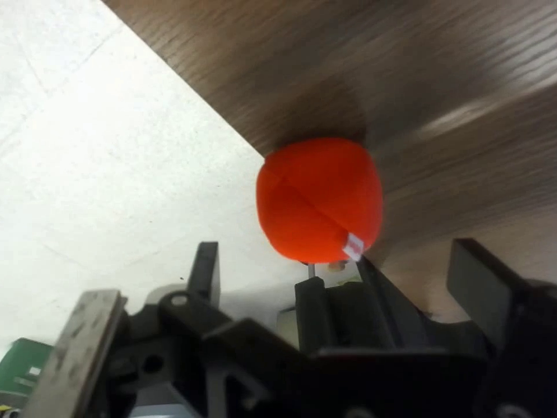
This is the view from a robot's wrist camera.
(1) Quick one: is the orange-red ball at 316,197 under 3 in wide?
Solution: yep
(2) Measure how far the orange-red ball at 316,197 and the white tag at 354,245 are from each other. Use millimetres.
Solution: 23 mm
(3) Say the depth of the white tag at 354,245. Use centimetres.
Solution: 15.7 cm
